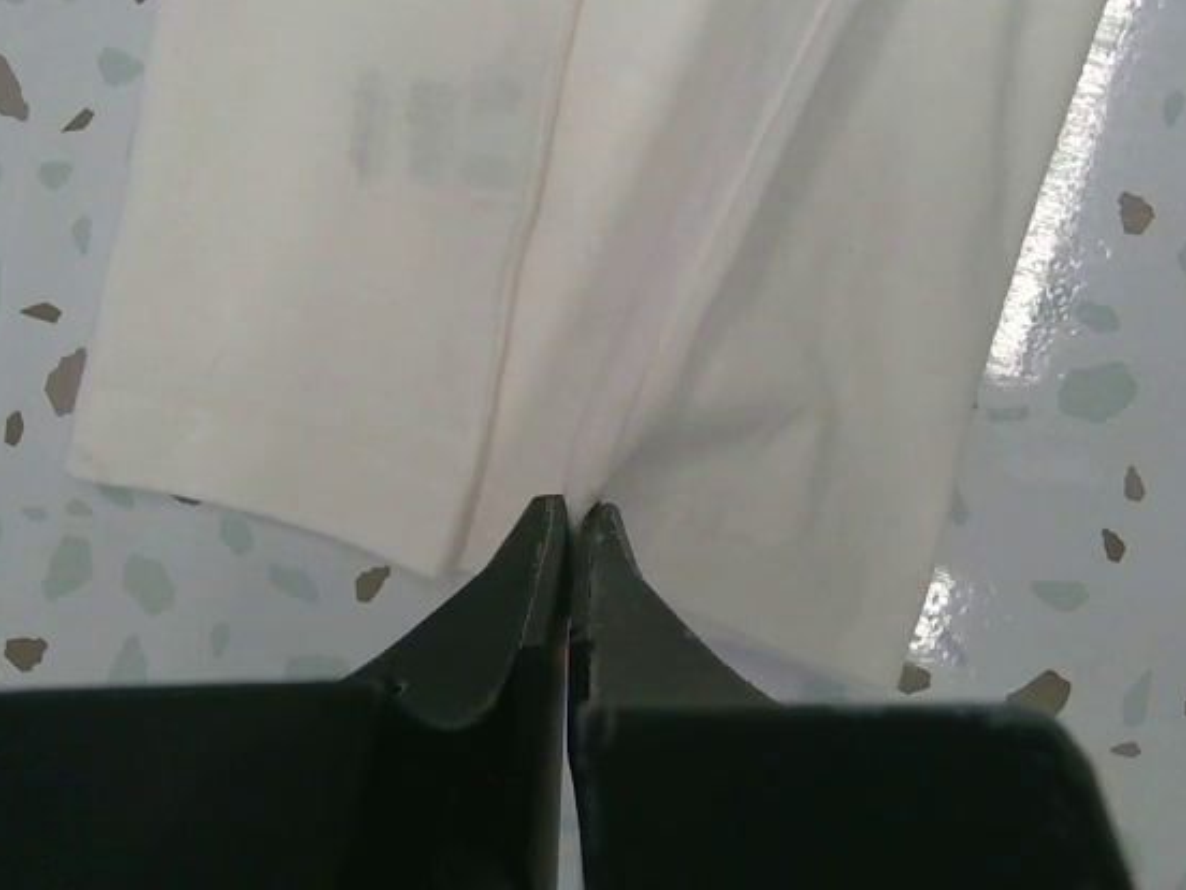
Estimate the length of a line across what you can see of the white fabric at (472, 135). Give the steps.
Actual size ≈ 24.6 cm
Edge pixels: (155, 57), (1010, 269)
Apparent size = sqrt((1010 - 155)^2 + (269 - 57)^2) = 881 px
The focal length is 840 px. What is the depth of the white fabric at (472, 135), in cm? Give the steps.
Depth = focal length * actual size / apparent size = 840 * 24.6 / 881 = 23.5 cm
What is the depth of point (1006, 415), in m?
0.219
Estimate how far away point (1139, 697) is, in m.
0.217
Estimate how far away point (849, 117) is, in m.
0.215
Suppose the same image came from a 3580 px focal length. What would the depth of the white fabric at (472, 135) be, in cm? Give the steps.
Depth = focal length * actual size / apparent size = 3580 * 24.6 / 881 = 100.0 cm
